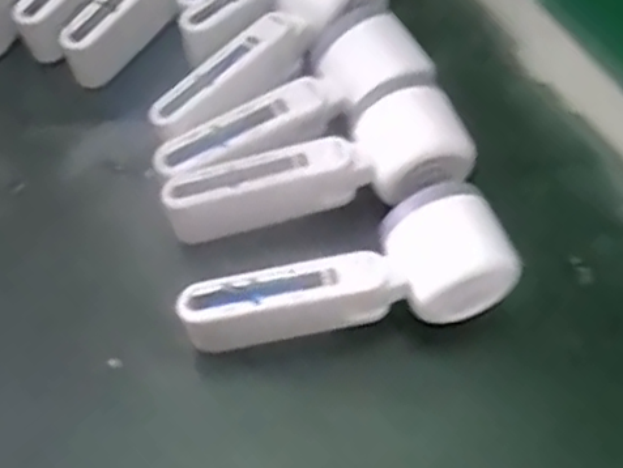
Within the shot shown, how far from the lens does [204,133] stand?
0.472 m

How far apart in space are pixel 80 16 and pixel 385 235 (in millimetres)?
232

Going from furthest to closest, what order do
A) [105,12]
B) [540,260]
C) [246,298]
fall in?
1. [105,12]
2. [540,260]
3. [246,298]

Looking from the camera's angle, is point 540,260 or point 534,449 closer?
point 534,449

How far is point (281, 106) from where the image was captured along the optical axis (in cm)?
47.8

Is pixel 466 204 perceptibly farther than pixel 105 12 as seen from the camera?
No

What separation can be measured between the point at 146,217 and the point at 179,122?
0.188ft

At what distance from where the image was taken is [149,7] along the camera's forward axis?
530 millimetres

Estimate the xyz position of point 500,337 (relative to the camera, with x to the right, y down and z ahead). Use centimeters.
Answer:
(9.9, 5.5, 45.1)

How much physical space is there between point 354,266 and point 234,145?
0.332 ft

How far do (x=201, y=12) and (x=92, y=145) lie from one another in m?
0.103

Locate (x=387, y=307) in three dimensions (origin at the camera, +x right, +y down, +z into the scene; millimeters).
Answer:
(39, 38, 444)

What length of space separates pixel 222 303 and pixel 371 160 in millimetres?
114

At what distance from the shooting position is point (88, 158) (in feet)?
1.670

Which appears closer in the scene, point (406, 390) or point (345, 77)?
point (406, 390)

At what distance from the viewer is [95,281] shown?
0.453 m

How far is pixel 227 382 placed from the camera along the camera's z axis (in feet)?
1.462

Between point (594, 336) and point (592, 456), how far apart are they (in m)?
0.065

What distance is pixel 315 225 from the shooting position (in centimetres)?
49.6

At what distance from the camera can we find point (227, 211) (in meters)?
0.469

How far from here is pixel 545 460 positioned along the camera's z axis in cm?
41.9

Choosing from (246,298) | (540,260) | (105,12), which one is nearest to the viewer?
(246,298)

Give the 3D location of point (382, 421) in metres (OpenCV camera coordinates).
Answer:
(0.035, 0.094, 0.432)
